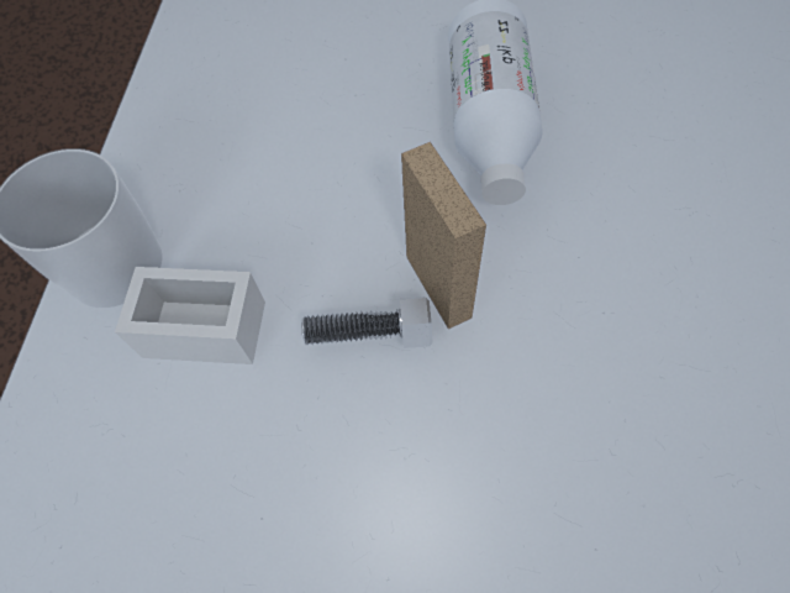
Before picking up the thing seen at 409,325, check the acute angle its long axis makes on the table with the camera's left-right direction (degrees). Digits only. 4
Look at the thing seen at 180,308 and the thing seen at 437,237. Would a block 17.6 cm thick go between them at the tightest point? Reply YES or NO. NO
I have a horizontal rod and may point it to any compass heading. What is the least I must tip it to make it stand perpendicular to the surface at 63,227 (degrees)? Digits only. 4
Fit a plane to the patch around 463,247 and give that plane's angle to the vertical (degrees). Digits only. 0
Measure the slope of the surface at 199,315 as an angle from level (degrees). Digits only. 0
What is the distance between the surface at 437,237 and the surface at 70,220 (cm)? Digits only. 27.5
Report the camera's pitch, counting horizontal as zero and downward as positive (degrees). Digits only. 62
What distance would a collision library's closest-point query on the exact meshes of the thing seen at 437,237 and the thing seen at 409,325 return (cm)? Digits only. 0.5
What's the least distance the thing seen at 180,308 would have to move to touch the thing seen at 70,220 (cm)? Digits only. 1.0
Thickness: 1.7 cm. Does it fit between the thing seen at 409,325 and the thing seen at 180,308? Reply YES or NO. YES
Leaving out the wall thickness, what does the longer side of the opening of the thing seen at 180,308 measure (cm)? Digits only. 6.0
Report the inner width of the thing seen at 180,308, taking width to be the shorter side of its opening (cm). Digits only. 3.1
